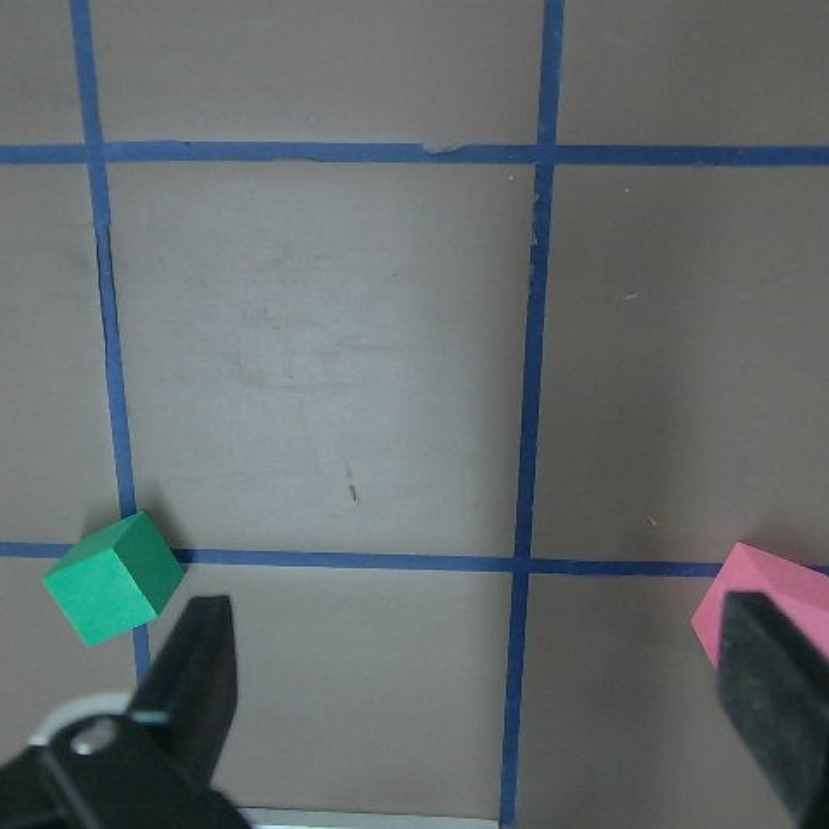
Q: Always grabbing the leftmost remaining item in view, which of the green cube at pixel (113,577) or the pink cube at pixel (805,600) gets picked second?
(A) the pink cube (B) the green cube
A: (A)
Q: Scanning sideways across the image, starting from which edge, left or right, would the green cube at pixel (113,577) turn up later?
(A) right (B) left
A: (A)
